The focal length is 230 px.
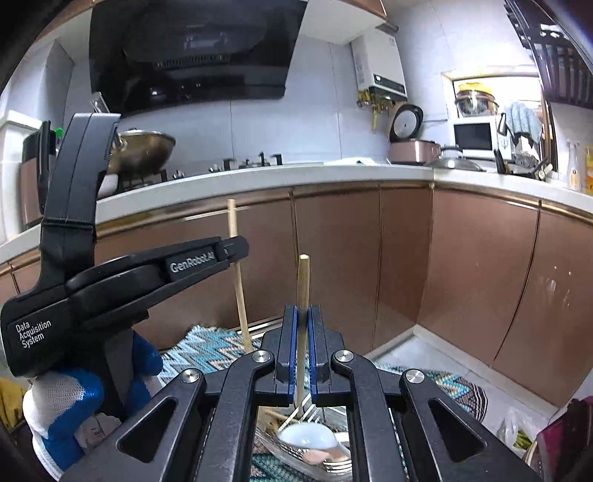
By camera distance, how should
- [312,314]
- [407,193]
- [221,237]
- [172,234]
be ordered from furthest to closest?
[407,193] > [221,237] > [172,234] > [312,314]

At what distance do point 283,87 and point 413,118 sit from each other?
0.824 meters

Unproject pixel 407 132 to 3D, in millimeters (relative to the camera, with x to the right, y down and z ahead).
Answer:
(661, -748, 1181)

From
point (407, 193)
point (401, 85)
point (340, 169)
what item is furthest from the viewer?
point (401, 85)

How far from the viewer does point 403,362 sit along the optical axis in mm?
867

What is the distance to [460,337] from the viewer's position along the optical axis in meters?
0.744

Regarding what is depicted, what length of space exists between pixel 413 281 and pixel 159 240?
34.84 inches

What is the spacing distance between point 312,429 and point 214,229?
415 millimetres

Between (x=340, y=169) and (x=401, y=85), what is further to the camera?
(x=401, y=85)

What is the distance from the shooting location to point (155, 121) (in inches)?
28.42

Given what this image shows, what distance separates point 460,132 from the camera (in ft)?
3.121

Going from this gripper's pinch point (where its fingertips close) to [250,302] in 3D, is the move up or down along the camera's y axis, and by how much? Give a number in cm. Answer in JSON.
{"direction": "down", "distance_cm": 8.7}

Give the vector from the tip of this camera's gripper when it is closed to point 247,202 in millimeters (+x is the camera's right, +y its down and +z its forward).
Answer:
(-119, -144, 346)

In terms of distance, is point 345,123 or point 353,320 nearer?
point 353,320

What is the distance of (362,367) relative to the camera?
68 millimetres

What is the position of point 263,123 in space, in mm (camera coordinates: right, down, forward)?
(-179, -607, 946)

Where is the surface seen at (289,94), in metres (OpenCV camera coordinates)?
(-0.061, -0.796, 0.952)

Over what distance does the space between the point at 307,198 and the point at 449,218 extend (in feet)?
1.888

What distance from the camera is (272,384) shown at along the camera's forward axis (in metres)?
0.068

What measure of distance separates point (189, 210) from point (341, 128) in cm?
103.6

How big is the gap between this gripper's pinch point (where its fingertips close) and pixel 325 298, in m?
0.536

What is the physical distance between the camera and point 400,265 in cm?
77.8

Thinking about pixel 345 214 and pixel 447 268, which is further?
pixel 447 268

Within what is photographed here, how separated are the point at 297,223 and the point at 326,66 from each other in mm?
1092

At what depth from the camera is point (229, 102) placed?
84.4cm

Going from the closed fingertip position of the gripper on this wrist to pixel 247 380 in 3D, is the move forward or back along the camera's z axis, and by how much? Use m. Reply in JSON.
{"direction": "back", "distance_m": 0.066}

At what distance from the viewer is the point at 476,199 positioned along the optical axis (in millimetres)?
601
